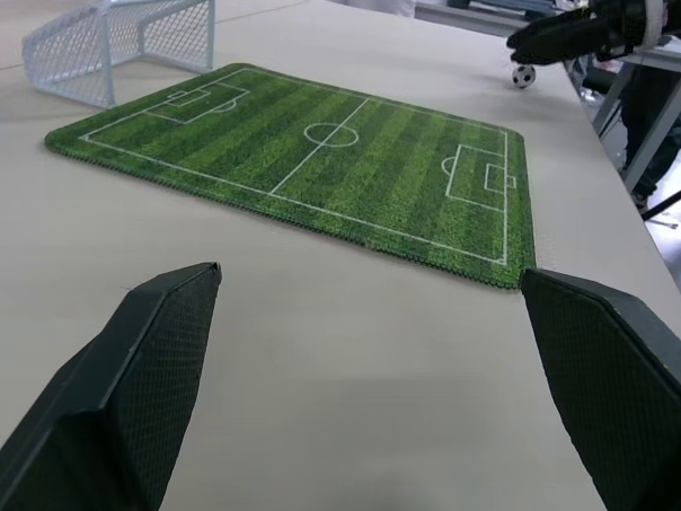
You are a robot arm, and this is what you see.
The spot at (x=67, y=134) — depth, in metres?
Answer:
0.217 m, roughly.
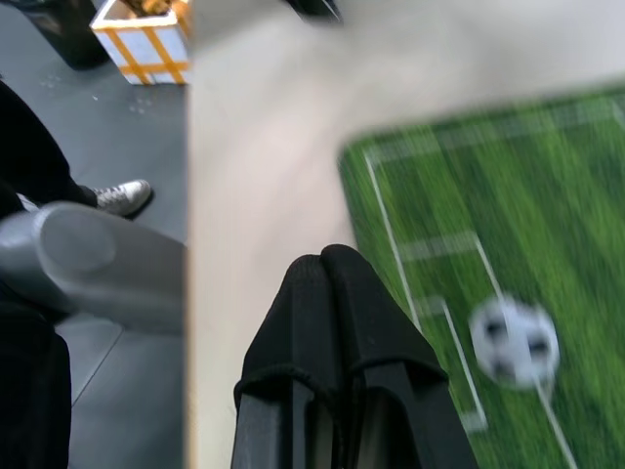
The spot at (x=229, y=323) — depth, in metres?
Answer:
0.140 m, roughly.
